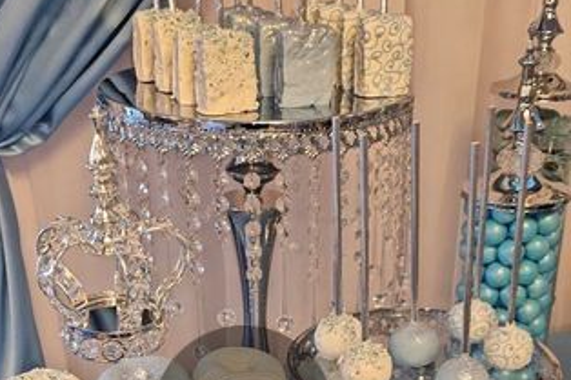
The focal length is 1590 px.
Let's figure out how wide the blue and white dessert seen at column 306, row 66 is. Answer: ~46 millimetres
Let's figure out how wide the crown on stand seen at column 128, row 259 is. Answer: ~118 millimetres
Measure longest side of the crown on stand seen at column 128, row 259. Answer: ~190 millimetres
Estimate, in the real 3D scene, the distance from the chocolate covered treat on stick seen at column 464, row 366 to the crown on stand seen at column 128, row 259. Answer: ~269 millimetres
Estimate how far from the lens the blue and white dessert seen at column 306, row 66 is. Answer: ~1204 millimetres
